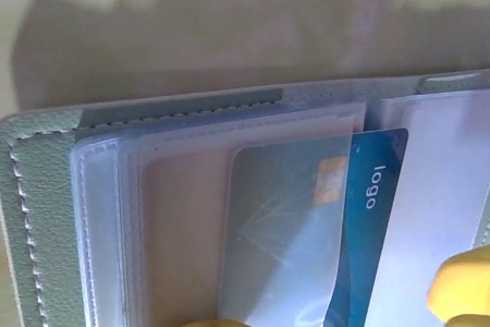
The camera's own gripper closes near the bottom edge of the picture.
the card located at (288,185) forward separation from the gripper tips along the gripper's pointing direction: 1 cm
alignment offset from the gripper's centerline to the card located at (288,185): 2 cm right and 3 cm up
